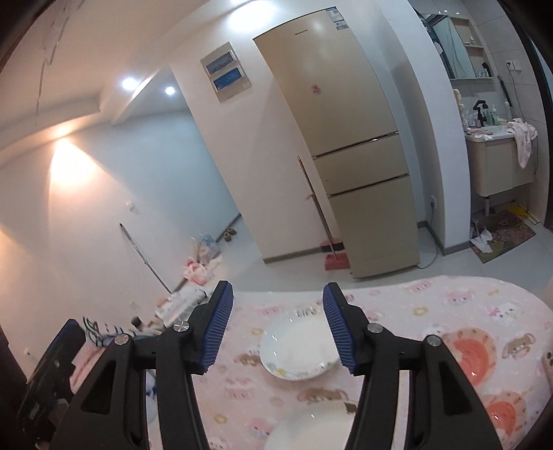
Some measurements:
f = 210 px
Is it more than 50 cm from the camera to pixel [346, 390]? No
The fridge at [346, 138] and pixel [362, 207]: distance? If it isn't there, say "absent". 40.7 cm
